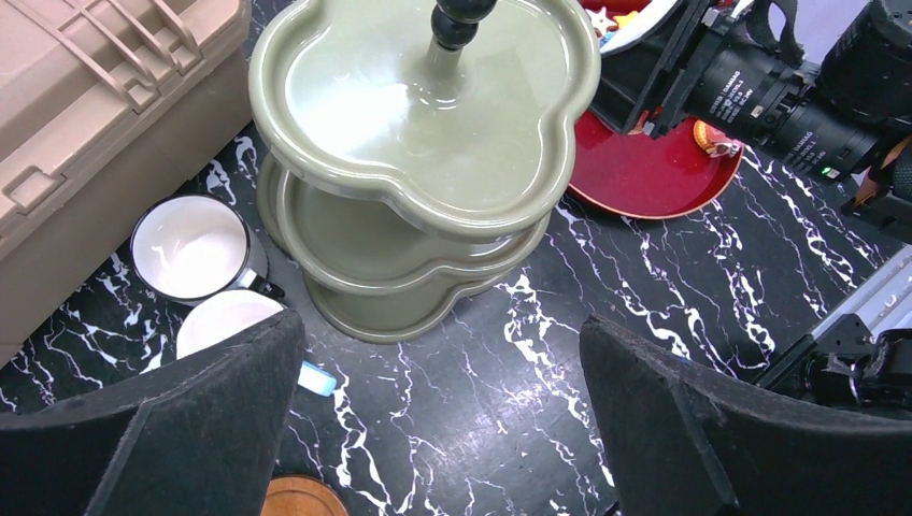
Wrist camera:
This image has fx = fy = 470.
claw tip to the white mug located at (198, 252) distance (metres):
0.312
